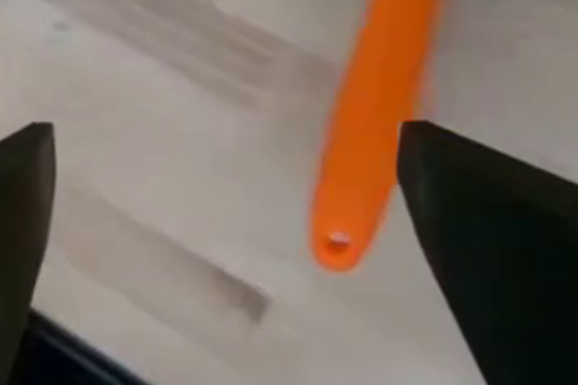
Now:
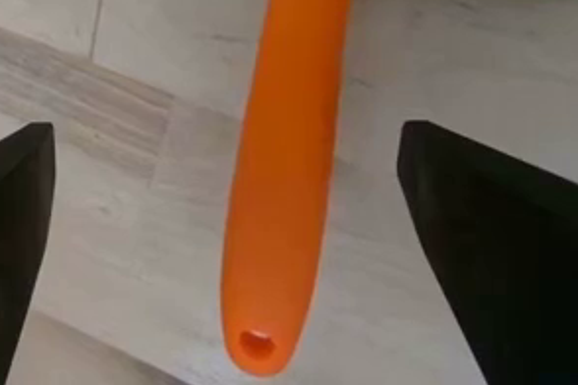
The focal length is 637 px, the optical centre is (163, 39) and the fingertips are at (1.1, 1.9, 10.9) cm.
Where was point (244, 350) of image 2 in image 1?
[325, 249]
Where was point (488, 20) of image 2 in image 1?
out of view
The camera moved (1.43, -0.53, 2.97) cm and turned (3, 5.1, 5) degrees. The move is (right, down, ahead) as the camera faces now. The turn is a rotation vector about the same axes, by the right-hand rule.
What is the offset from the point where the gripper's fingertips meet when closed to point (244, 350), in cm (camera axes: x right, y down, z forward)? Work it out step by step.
Match in image 1: (325, 249)
Lens distortion: small
Corrected for the turn = (325, 249) rotated by (-3, -5.1, -5) degrees = (287, 269)
Disparity in y = 269 − 350 = -81 px
Pixels from centre = 269 − 39 = 230 px
Depth = (focal length × move down − pixels from centre × move ahead) ÷ disparity = (637 × (-0.53) − 230 × 2.97) ÷ (-81) = (-337.61 − 683.1) ÷ (-81) = -1020.71 ÷ (-81) = 12.6 cm
Right of the camera = (x − centre x) × depth ÷ focal length = (244 − 163) × 12.6 ÷ 637 = 1.6 cm
Down from the camera = (y − centre y) × depth ÷ focal length = (350 − 39) × 12.6 ÷ 637 = 6.2 cm
Offset = (right, down, depth) − fingertips = (1.6, 6.2, 12.6) − (1.1, 1.9, 10.9) = (0.5, 4.3, 1.7) cm
Between the fingers? no
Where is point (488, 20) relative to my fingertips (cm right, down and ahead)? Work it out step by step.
Match in image 1: out of view, so can't triangulate
Depth by eye ≈ 11.0 cm
Right of the camera = (x − centre x) × depth ÷ focal length = (488 − 163) × 11.0 ÷ 637 = 5.6 cm
Down from the camera = (y − centre y) × depth ÷ focal length = (20 − 39) × 11.0 ÷ 637 = -0.3 cm
Offset = (right, down, depth) − fingertips = (5.6, -0.3, 11.0) − (1.1, 1.9, 10.9) = (4.5, -2.2, 0.1) cm
Between the fingers? no
